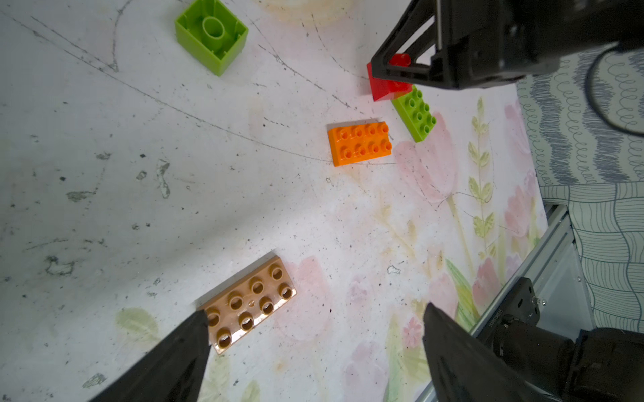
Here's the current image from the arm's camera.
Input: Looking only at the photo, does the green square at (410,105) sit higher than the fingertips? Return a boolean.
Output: True
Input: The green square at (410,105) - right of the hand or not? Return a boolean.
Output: True
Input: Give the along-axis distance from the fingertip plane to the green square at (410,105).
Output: Around 18.9 centimetres
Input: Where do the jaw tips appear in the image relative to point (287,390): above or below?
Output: Above
